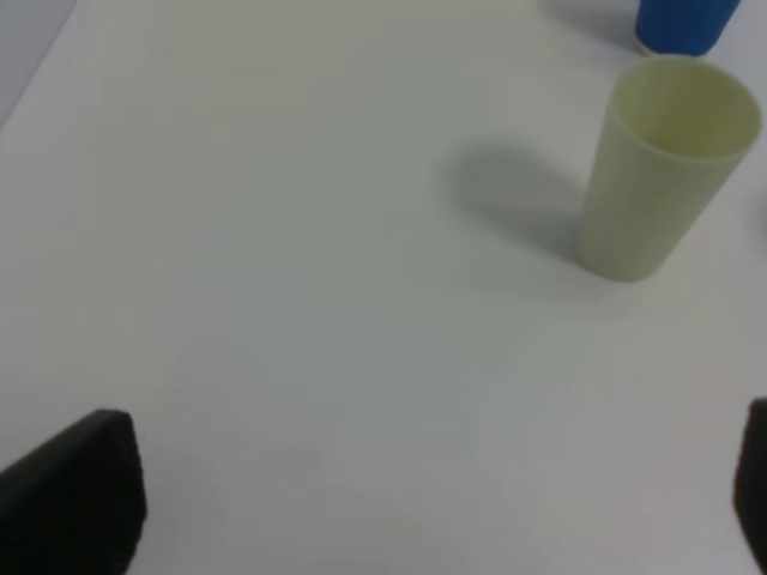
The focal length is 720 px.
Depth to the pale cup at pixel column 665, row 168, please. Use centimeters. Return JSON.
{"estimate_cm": 32.6}
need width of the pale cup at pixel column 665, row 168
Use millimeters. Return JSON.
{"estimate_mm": 63}
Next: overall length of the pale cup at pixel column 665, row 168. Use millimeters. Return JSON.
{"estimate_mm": 120}
